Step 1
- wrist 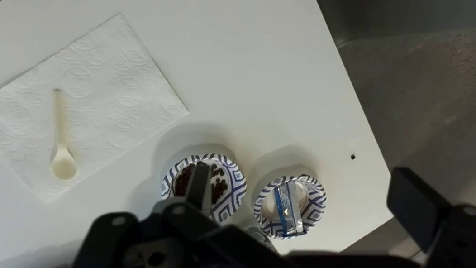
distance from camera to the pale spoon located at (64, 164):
53.5 centimetres
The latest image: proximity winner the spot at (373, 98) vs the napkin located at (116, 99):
the napkin located at (116, 99)
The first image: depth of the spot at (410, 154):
160.8 centimetres
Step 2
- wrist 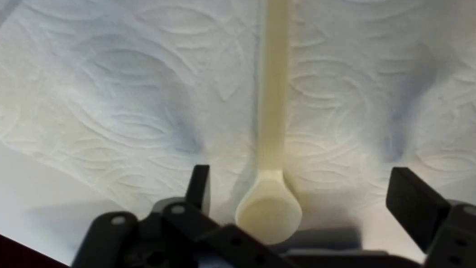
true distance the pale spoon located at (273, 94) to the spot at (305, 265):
7.0 centimetres
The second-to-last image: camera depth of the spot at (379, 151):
68.6 centimetres
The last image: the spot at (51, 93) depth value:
14.1 centimetres
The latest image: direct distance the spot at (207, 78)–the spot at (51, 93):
6.8 centimetres
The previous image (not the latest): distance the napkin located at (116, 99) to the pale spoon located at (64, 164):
13.9 centimetres
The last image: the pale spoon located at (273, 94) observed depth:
13.6 centimetres
